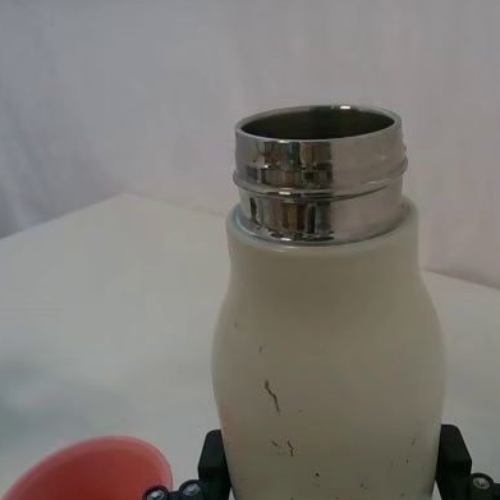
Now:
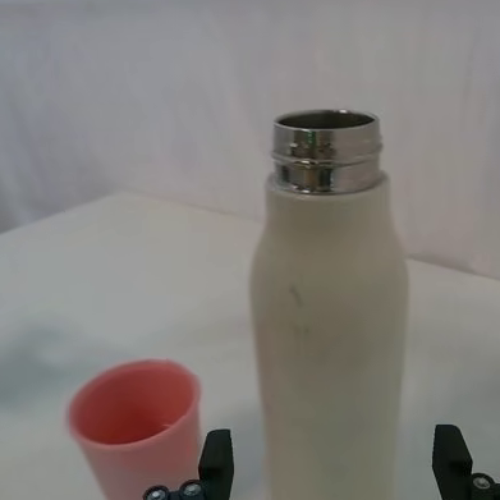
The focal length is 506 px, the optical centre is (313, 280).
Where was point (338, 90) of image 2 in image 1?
[356, 79]
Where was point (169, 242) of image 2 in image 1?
[168, 253]
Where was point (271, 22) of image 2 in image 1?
[278, 1]
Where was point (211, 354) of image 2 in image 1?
[205, 398]
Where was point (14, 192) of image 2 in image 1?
[15, 194]
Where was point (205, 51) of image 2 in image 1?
[205, 38]
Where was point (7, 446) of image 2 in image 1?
out of view
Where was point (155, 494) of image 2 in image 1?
on the gripper
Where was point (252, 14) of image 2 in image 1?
out of view
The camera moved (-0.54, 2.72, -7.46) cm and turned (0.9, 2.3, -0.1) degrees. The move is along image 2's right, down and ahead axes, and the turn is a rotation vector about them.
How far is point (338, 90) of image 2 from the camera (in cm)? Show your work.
In image 1: (356, 79)
Lens distortion: small
Corrected for the turn = (356, 79) rotated by (-0.9, -2.3, 0.1) degrees = (336, 89)
Shift in x = 336 − 338 = -2 px, too small to triangulate
Depth by eye ≈ 53.8 cm
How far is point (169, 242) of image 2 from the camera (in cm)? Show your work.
In image 1: (168, 253)
Lens distortion: small
Corrected for the turn = (168, 253) rotated by (-0.9, -2.3, 0.1) degrees = (146, 260)
Shift in x = 146 − 169 = -23 px
Pixels from centre = 146 − 313 = -167 px
Depth = (focal length × move right − pixels from centre × move ahead) ÷ shift = (506 × (-0.54) − (-167) × (-7.46)) ÷ (-23) = (-273.24 − 1245.82) ÷ (-23) = -1519.06 ÷ (-23) = 66.0 cm
